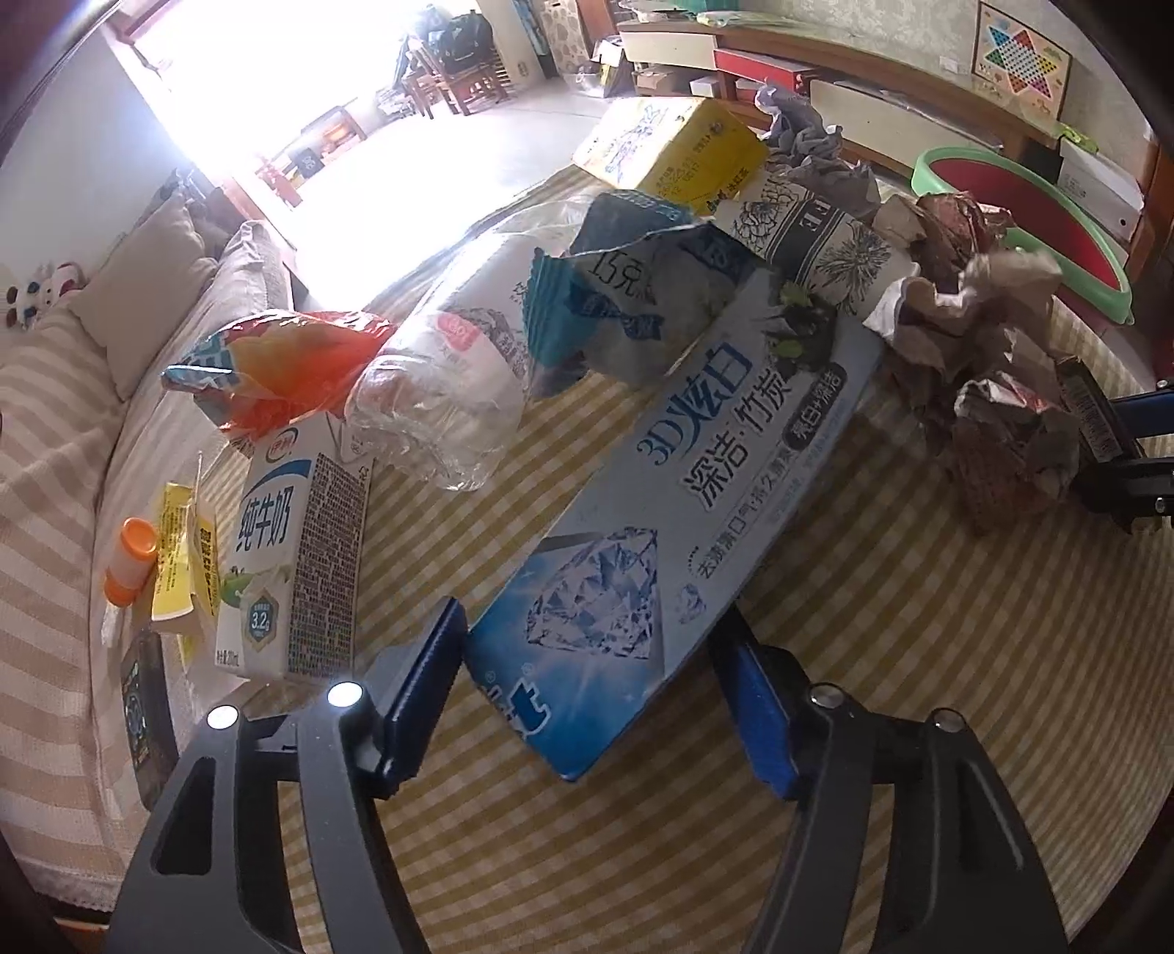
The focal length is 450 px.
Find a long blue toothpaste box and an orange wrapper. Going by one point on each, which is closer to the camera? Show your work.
Long blue toothpaste box: pixel (682, 514), depth ≈ 10.2 cm
Orange wrapper: pixel (279, 366), depth ≈ 16.3 cm
Compare the depths: 10.2 < 16.3
Answer: long blue toothpaste box
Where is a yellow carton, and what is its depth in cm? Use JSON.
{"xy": [676, 147], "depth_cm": 13.1}
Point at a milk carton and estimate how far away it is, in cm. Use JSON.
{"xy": [293, 557], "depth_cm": 13.6}
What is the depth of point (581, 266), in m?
0.09
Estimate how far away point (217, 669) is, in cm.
12.9
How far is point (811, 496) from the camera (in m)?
0.14
